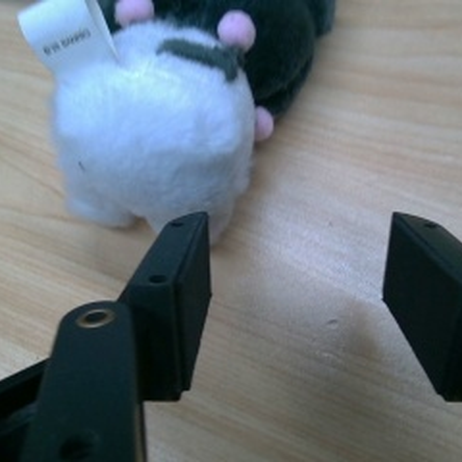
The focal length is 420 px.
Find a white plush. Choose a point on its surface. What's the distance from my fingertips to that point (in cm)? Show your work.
Where the fingertips would meet: at (297, 263), depth ≈ 11.2 cm
White plush: at (153, 120), depth ≈ 9.2 cm
Ahead = object depth - fingertip depth = 9.2 - 11.2 = -2.0 cm
Right of the fingertips ≈ -3.4 cm
Down from the fingertips ≈ -3.3 cm
Straight-line distance = sqrt(ahead^2 + right^2 + down^2) = sqrt((-2.0)^2 + (-3.4)^2 + (-3.3)^2) = 5.1 cm
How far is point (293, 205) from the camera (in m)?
0.137
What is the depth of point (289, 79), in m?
0.140
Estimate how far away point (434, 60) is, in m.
0.165
